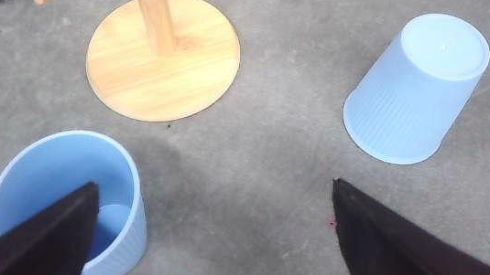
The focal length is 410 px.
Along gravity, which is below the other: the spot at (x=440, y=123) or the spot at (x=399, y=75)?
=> Of the spot at (x=440, y=123) and the spot at (x=399, y=75), the spot at (x=440, y=123) is lower.
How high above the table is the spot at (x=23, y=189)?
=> Measured up from the table, the spot at (x=23, y=189) is at 0.086m.
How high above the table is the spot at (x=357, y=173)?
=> Relative to the table, the height of the spot at (x=357, y=173) is 0.000m.
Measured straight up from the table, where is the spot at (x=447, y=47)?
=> Relative to the table, the height of the spot at (x=447, y=47) is 0.107m.
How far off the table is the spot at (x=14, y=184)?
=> Measured up from the table, the spot at (x=14, y=184) is at 0.097m.
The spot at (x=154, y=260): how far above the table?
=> Relative to the table, the height of the spot at (x=154, y=260) is 0.000m.
